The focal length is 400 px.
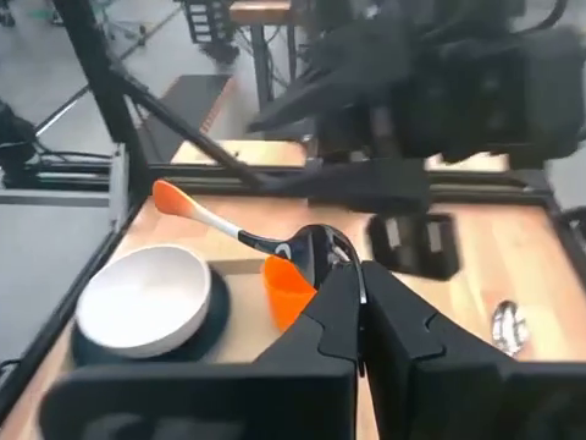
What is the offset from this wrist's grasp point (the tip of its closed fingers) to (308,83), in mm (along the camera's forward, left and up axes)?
(82, 11, 83)

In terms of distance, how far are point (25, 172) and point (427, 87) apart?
842 millimetres

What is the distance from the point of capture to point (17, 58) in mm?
3878

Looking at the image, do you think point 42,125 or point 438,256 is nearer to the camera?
point 438,256

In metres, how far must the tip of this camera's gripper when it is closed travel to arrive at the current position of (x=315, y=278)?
0.067

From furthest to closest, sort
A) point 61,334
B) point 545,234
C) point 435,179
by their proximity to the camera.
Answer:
point 435,179 → point 545,234 → point 61,334

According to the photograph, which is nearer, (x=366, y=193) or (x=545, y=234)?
(x=366, y=193)

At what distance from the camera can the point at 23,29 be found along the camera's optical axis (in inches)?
176.83

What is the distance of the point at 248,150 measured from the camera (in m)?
0.846

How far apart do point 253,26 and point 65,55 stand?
2.898 metres

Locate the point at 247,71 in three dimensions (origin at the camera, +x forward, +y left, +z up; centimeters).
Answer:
(330.5, 37.3, 123.3)

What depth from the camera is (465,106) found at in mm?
186

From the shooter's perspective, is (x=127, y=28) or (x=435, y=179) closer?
(x=435, y=179)

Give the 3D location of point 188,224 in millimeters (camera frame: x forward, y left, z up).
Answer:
(696, 178, -7)

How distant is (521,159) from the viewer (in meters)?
0.179

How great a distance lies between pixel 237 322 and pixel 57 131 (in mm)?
2824

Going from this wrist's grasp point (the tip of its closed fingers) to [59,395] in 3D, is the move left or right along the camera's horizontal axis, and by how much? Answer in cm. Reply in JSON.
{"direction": "left", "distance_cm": 3.8}

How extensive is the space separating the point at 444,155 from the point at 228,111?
2709 millimetres

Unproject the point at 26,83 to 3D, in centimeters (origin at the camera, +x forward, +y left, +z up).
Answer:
(342.9, 221.1, 113.5)

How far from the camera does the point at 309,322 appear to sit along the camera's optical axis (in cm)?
7.1

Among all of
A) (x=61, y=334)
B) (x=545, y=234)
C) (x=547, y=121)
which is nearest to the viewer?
(x=547, y=121)

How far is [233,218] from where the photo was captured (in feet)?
2.293

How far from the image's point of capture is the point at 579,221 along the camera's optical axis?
0.599 meters

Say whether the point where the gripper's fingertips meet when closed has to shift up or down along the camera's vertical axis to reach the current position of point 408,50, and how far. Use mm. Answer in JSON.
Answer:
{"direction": "up", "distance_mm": 96}

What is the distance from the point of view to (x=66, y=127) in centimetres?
283.3

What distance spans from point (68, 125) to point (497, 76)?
3210mm

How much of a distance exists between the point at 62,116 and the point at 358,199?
331.6cm
